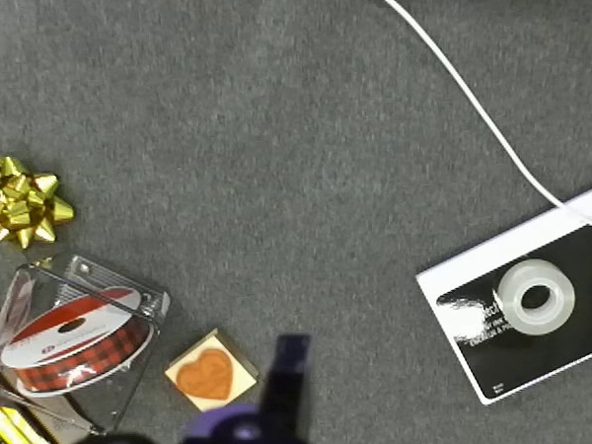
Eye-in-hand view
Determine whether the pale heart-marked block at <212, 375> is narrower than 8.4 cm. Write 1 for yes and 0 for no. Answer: 1
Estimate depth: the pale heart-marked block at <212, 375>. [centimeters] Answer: approx. 55.6 cm
